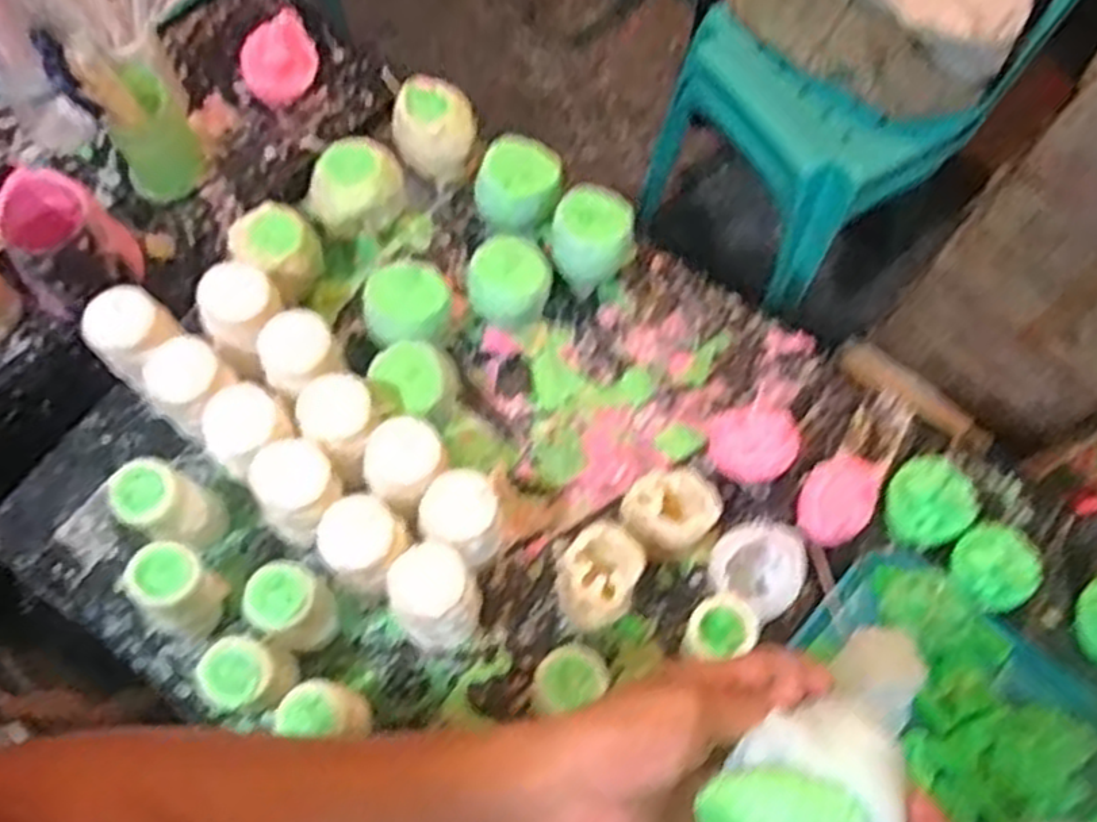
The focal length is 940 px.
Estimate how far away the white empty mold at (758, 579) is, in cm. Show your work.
Edge pixels: (719, 537), (801, 594)
Real size ~ 8.2 cm
Size in the image = sqrt((801 - 719)**2 + (594 - 537)**2) = 100 px
Depth = focal length * real size / size in the image = 940 * 8.2 / 100 = 77.1 cm
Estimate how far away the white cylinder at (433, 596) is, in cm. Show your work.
Edge pixels: (433, 540), (433, 653)
Real size ~ 8.8 cm
Size in the image = 653 - 540 = 113 px
Depth = focal length * real size / size in the image = 940 * 8.8 / 113 = 73.2 cm
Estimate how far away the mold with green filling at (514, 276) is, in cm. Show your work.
Edge pixels: (509, 234), (509, 330)
Real size ~ 8.6 cm
Size in the image = 330 - 234 = 96 px
Depth = focal length * real size / size in the image = 940 * 8.6 / 96 = 84.2 cm
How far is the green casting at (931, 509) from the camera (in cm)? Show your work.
Edge pixels: (883, 504), (981, 504)
Real size ~ 8.3 cm
Size in the image = 981 - 883 = 98 px
Depth = focal length * real size / size in the image = 940 * 8.3 / 98 = 79.6 cm
